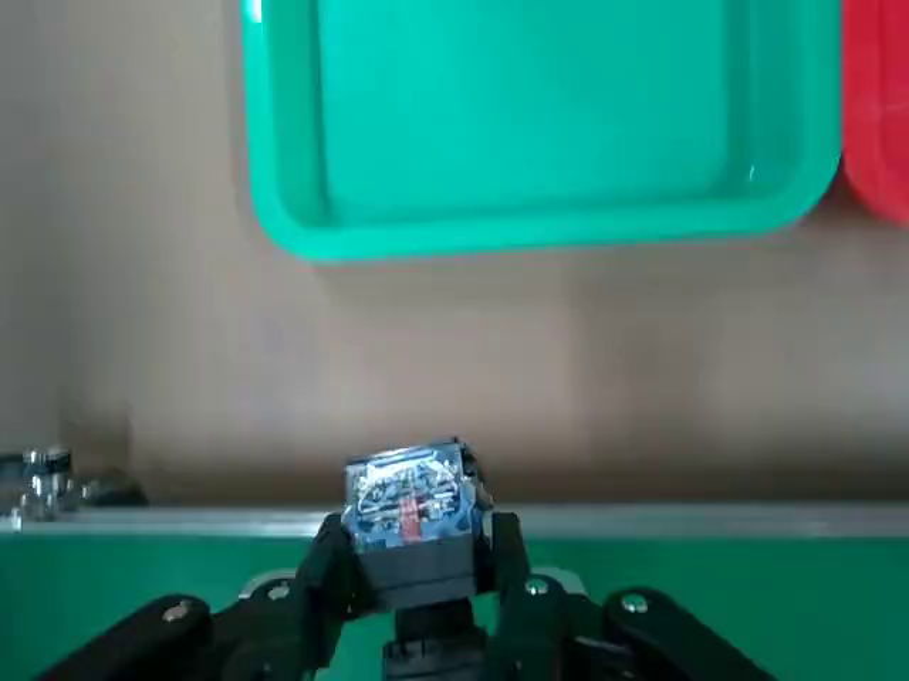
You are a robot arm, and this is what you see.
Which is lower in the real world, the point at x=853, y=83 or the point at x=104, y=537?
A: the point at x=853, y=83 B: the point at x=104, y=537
A: the point at x=853, y=83
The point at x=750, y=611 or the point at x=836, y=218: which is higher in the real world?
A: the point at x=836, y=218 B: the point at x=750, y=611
B: the point at x=750, y=611
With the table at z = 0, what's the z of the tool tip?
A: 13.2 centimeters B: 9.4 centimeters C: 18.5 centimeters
A: 13.2 centimeters
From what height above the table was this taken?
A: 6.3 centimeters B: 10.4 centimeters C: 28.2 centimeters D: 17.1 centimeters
C: 28.2 centimeters
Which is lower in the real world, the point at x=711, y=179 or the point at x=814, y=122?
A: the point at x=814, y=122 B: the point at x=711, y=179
B: the point at x=711, y=179
